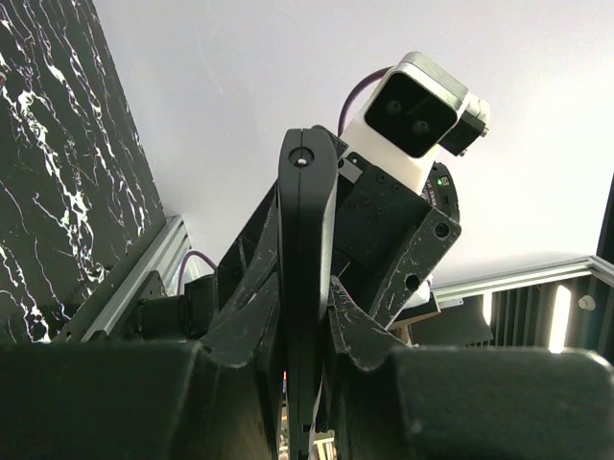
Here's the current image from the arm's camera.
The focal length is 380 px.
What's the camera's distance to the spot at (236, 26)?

25.1 inches

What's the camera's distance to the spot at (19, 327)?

12.2 inches

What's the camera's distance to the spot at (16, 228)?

12.8 inches

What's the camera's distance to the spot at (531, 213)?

32.5 inches

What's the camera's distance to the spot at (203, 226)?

31.2 inches

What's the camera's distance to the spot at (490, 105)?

28.3 inches

